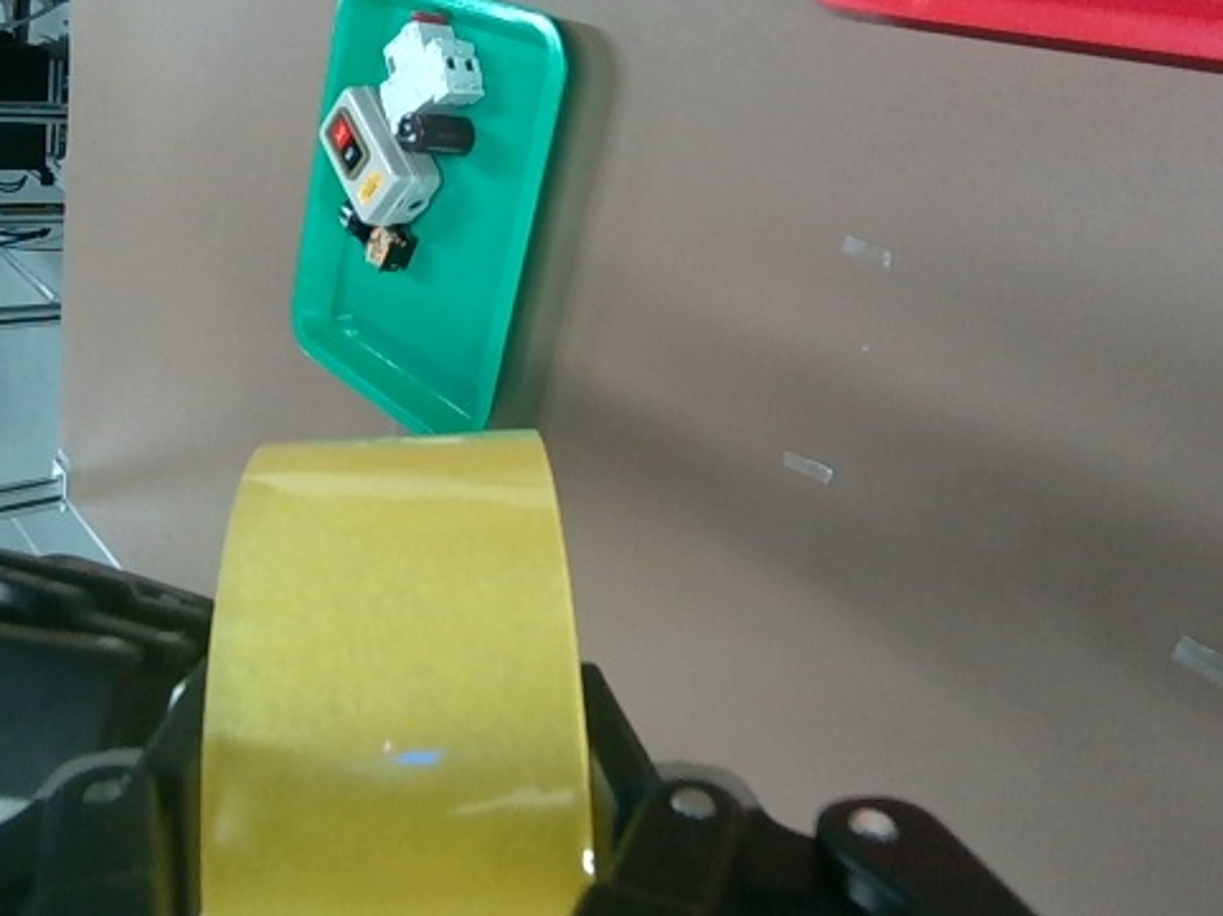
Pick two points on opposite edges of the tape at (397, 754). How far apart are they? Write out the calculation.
Actual size ≈ 4.6 cm
Opposite edges: (209, 695), (579, 695)
Size in the image = 579 - 209 = 370 px
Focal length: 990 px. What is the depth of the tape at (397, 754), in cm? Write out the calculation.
Depth = focal length * actual size / size in the image = 990 * 4.6 / 370 = 12.3 cm
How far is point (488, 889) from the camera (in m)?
0.12
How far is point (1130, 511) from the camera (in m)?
0.45
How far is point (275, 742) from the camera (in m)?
0.12
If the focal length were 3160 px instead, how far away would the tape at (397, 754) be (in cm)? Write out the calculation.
Depth = focal length * actual size / size in the image = 3160 * 4.6 / 370 = 39.3 cm
